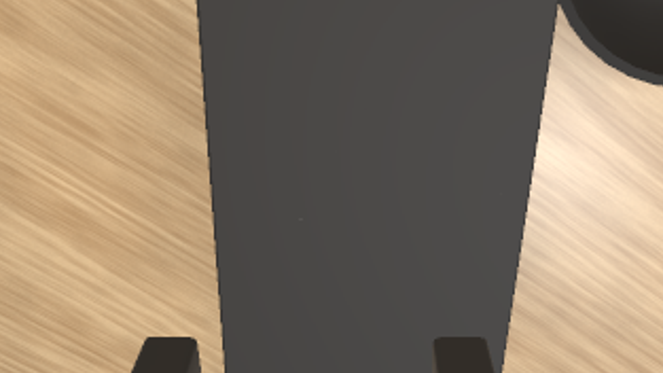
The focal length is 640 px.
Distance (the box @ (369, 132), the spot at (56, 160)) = 12 centimeters.
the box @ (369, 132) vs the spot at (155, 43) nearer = The box @ (369, 132).
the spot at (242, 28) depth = 15 centimeters.
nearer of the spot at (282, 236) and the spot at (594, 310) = The spot at (282, 236).
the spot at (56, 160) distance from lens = 22 centimeters.
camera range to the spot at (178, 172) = 22 centimeters.
